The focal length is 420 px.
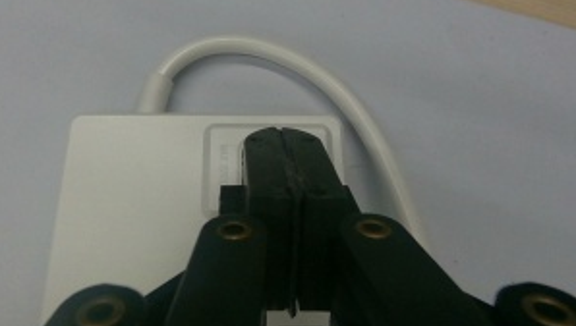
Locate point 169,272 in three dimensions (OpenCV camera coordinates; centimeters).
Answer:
(-3.2, 3.0, 11.3)

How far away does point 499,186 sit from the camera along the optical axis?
0.159 metres

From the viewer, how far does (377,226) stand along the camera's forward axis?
2.99 inches

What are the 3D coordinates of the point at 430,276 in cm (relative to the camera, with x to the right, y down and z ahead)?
(2.0, 1.6, 6.4)

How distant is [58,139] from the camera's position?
0.145 metres

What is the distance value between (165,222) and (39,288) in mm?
53

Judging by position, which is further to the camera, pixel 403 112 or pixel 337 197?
pixel 403 112

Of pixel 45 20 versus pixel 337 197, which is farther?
pixel 45 20

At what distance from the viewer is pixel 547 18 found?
8.31 inches

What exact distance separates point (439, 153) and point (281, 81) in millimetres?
64

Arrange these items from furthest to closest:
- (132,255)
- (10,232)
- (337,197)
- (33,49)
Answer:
1. (33,49)
2. (10,232)
3. (132,255)
4. (337,197)

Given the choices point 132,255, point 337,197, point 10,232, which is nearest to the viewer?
point 337,197

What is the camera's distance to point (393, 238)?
2.86 inches

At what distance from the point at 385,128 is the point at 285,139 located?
7.2 cm

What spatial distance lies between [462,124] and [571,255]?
5.6cm

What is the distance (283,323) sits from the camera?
0.369 ft

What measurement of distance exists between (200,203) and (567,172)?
13.3 centimetres

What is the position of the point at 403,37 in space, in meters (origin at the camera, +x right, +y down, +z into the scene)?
(0.046, -0.051, 0.173)

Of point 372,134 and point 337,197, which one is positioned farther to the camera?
point 372,134

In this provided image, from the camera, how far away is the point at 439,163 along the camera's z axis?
0.521 feet

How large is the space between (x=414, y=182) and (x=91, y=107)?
12.1 cm

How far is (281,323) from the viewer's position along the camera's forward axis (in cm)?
11.2

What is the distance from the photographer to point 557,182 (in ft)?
0.530
